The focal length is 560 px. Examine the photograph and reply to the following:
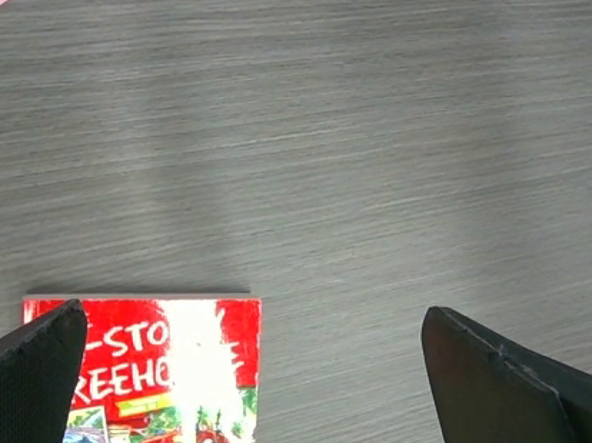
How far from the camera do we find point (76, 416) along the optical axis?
293 mm

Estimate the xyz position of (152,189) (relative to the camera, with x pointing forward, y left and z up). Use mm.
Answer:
(318, 82, 18)

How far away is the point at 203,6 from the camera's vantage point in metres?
0.323

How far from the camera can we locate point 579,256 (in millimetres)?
421

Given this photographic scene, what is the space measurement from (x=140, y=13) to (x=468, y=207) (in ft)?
0.792

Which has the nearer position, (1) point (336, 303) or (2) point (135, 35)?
(2) point (135, 35)

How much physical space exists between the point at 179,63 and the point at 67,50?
6.0 centimetres

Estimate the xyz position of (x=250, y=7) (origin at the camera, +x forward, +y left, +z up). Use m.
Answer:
(0.333, 0.027, 0.125)

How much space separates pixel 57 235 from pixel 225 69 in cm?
13.4

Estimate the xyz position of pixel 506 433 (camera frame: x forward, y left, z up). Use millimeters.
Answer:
(100, -38, -38)

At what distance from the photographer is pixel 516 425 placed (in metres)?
0.096

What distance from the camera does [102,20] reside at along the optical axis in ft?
1.003

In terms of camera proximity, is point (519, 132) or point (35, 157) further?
point (519, 132)

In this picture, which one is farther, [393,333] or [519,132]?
[519,132]

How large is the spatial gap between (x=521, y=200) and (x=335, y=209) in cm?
14.2

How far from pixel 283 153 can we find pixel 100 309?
0.140 m

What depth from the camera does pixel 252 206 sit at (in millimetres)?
338

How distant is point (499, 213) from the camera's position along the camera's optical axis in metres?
0.396

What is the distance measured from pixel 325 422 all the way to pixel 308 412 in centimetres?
1.4

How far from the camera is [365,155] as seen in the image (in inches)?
14.19

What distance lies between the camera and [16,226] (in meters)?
0.295

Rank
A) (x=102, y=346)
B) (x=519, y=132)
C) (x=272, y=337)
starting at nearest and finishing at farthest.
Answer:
1. (x=102, y=346)
2. (x=272, y=337)
3. (x=519, y=132)

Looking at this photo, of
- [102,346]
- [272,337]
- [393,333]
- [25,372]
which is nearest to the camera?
[25,372]
